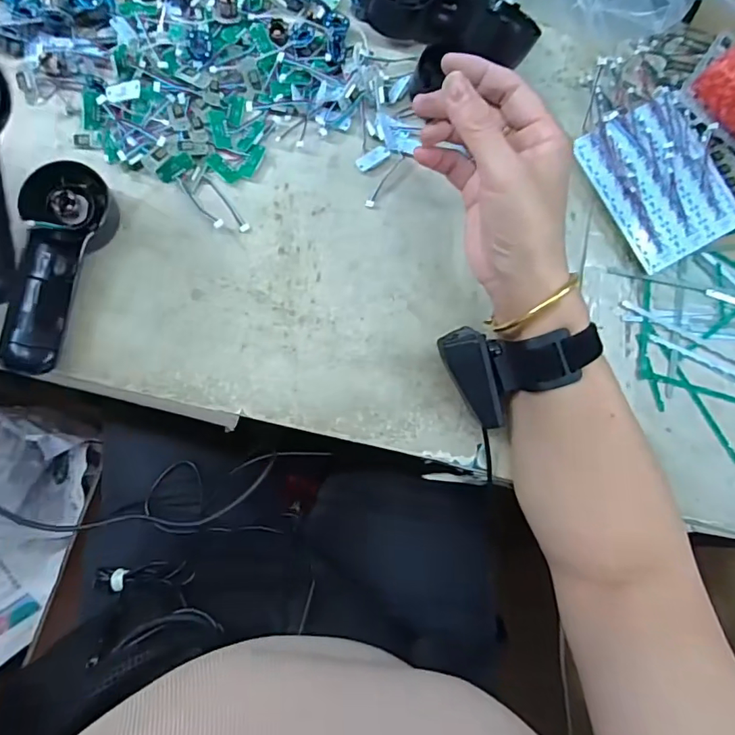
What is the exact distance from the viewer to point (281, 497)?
1.740 feet

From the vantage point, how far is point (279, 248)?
38.4cm

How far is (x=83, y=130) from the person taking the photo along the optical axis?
36.8 cm

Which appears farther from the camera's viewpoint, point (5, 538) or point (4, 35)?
point (5, 538)

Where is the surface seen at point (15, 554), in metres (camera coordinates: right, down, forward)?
(-0.583, 0.308, 0.808)

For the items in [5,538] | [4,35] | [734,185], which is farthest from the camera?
[5,538]

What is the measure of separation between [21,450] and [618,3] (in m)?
0.900

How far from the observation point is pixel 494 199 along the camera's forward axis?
0.297 meters

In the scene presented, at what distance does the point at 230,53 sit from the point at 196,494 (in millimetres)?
385

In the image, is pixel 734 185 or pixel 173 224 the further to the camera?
pixel 734 185

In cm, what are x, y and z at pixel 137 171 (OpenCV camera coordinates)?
(-18.1, -15.4, 37.3)

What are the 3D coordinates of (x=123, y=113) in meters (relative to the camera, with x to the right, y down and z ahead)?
(-0.192, -0.200, 0.371)

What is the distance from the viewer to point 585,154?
0.417 m

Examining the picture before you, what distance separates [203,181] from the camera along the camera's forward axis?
1.248ft

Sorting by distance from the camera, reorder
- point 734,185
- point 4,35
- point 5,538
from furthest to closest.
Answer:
point 5,538 > point 734,185 > point 4,35

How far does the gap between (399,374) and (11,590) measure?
0.785 metres

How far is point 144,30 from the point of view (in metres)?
0.378

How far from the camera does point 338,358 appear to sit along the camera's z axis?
381 millimetres

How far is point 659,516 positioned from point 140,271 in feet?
1.298

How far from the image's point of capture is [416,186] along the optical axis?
405mm

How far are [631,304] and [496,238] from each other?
17.4cm

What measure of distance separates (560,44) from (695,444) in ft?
1.195
